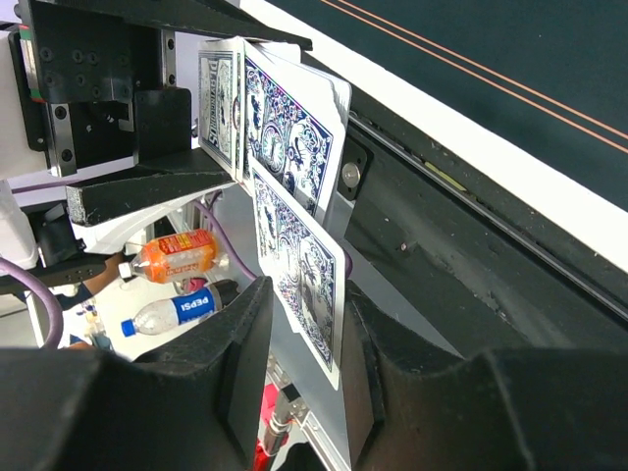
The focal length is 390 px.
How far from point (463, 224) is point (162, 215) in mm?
336

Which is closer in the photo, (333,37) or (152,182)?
(152,182)

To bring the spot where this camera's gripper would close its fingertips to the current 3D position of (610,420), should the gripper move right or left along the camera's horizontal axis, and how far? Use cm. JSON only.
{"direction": "right", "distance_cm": 2.7}

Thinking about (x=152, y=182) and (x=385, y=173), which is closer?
(x=152, y=182)

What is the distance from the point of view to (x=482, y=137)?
32.7 cm

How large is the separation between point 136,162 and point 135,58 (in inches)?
2.12

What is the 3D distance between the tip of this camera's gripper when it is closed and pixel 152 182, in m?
0.11

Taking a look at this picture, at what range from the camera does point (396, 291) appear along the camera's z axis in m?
0.45

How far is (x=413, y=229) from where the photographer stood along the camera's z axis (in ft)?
1.35

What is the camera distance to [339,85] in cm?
12.0

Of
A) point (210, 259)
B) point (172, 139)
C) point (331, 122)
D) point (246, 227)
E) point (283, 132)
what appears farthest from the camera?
point (210, 259)

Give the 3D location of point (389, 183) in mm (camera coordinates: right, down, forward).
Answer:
(85, -55, 425)

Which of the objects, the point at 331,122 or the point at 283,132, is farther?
the point at 283,132

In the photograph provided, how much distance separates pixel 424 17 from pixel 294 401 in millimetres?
662

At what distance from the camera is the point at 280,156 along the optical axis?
0.15m

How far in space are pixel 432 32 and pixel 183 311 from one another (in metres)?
0.65

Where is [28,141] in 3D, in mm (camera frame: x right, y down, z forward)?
(-130, -42, 175)

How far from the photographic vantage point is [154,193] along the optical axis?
0.21 meters

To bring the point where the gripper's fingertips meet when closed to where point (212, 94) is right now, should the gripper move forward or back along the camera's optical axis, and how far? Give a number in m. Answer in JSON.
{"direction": "forward", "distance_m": 0.064}

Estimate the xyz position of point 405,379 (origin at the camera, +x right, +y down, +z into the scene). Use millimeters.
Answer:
(11, 16, 43)

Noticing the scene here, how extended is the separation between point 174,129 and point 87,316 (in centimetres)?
288.0

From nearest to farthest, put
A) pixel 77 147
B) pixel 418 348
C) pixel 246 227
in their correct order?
pixel 418 348
pixel 77 147
pixel 246 227

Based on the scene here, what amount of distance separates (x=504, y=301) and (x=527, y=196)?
9.8 centimetres

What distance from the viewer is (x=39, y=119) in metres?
0.18

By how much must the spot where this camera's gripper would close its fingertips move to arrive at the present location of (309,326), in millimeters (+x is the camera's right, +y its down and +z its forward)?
(2, 18, 6)

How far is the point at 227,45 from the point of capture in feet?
0.60

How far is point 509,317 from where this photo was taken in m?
0.34
